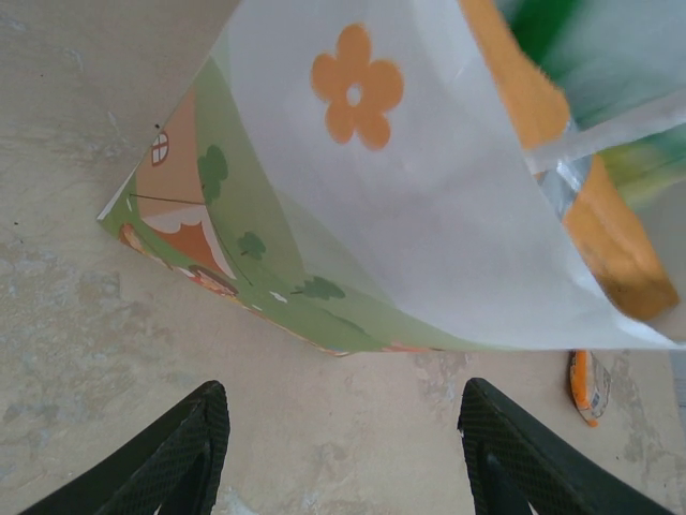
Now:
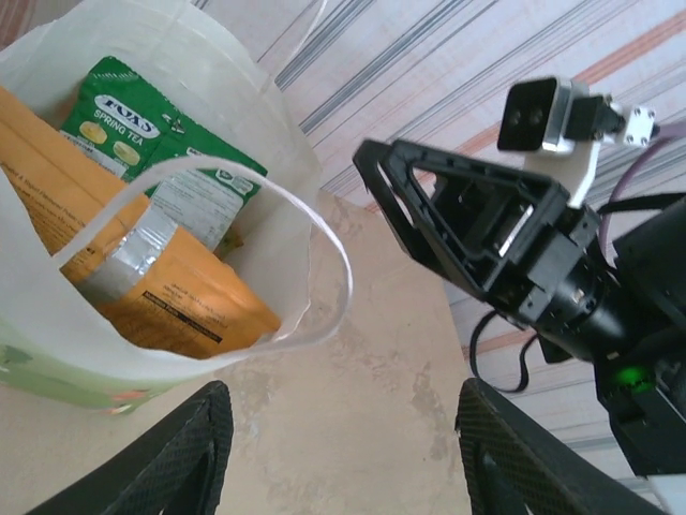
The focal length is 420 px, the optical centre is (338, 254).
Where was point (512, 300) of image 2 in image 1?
out of view
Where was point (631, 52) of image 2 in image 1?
out of view
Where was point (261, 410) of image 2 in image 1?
[458, 372]
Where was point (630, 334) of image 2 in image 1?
out of view
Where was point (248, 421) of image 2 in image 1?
[445, 382]
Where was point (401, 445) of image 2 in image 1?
[594, 437]
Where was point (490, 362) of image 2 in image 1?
out of view
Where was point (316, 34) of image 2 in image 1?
out of view
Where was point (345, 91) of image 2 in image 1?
out of view
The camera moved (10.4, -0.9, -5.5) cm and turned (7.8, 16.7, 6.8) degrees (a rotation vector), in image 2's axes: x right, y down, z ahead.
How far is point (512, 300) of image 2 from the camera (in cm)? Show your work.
In image 1: out of view, so can't triangulate
Depth by eye ≈ 20.1 cm
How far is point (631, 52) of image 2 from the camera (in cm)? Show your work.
In image 1: out of view, so can't triangulate
Depth by eye ≈ 59.4 cm
